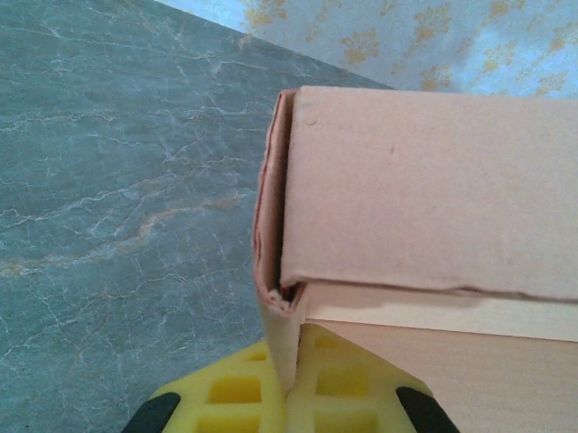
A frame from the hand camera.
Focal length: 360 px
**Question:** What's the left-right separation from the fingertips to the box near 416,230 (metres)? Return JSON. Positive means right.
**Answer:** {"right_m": 0.018}

